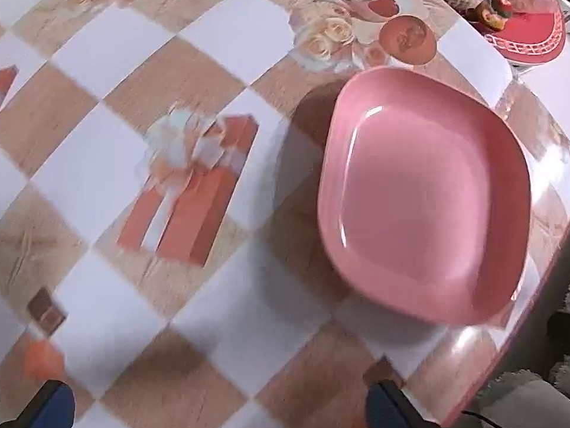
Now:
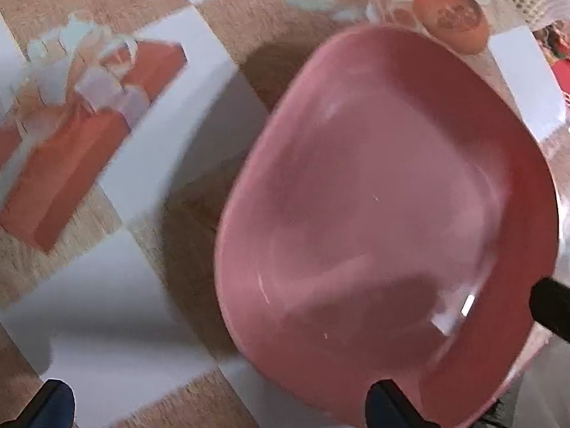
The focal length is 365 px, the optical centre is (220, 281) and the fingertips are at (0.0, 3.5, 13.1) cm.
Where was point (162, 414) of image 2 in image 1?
[303, 359]
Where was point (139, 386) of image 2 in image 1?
[284, 344]
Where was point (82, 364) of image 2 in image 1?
[242, 339]
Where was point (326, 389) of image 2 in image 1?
[419, 306]
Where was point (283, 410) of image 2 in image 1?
[383, 335]
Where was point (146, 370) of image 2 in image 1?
[287, 330]
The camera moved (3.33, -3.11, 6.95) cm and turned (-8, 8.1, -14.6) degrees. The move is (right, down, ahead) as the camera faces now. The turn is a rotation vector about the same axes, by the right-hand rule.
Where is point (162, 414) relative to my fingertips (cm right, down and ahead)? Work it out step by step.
Match in image 1: (303, 359)
Lens distortion: small
Without the rotation = (303, 359) rotated by (8, -8.1, 14.6) degrees = (234, 318)
Disparity in y = 318 - 414 = -96 px
Pixels from centre = 318 - 281 = 37 px
Depth = (focal length × move down - pixels from centre × move ahead) / disparity = (365 × (-3.11) - 37 × 6.95) / (-96) = (-1135.15 - 257.15) / (-96) = -1392.3 / (-96) = 14.5 cm
Right of the camera ≈ -2.4 cm
Down from the camera ≈ 5.6 cm
From the fingertips = (right, down, depth) - fingertips = (-2.4, 5.6, 14.5) - (0.0, 3.5, 13.1) = (-2.4, 2.1, 1.4) cm
Is that point where the fingertips would close? no
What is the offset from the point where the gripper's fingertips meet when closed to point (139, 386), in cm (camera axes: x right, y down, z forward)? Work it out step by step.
Match in image 1: (284, 344)
Lens distortion: small
Without the rotation = (284, 344) rotated by (8, -8.1, 14.6) degrees = (221, 300)
Disparity in y = 300 - 386 = -86 px
Pixels from centre = 300 - 281 = 19 px
Depth = (focal length × move down - pixels from centre × move ahead) / disparity = (365 × (-3.11) - 19 × 6.95) / (-86) = (-1135.15 - 132.05) / (-86) = -1267.2 / (-86) = 14.7 cm
Right of the camera ≈ -3.4 cm
Down from the camera ≈ 4.5 cm
From the fingertips = (right, down, depth) - fingertips = (-3.4, 4.5, 14.7) - (0.0, 3.5, 13.1) = (-3.4, 1.0, 1.6) cm
Is that point where the fingertips would close? maybe
